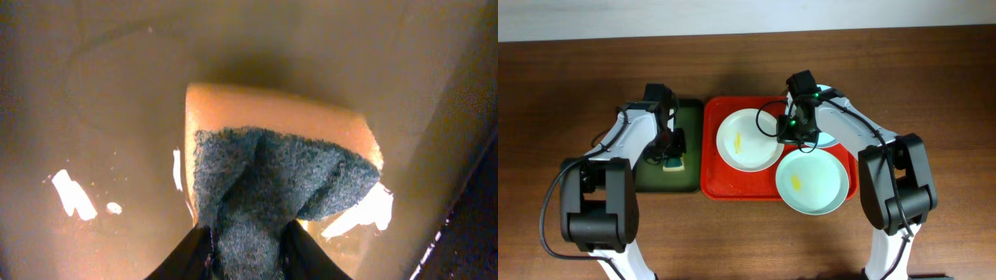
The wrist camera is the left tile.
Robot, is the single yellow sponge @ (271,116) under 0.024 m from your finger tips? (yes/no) No.
